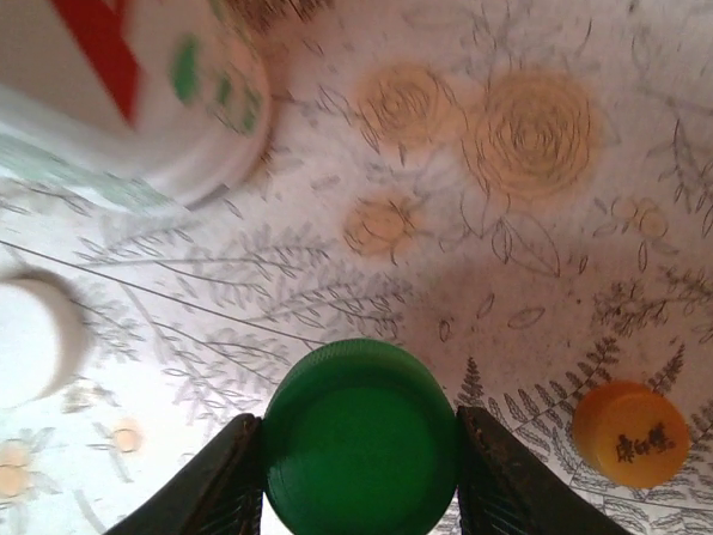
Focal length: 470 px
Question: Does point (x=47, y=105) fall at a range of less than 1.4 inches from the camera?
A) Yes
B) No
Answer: B

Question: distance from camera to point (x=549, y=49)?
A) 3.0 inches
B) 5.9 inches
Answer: B

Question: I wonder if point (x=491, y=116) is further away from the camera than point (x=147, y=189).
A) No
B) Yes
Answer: B

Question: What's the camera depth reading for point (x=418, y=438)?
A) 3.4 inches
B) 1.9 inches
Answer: A

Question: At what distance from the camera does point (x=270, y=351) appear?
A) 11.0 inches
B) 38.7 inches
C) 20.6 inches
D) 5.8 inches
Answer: D

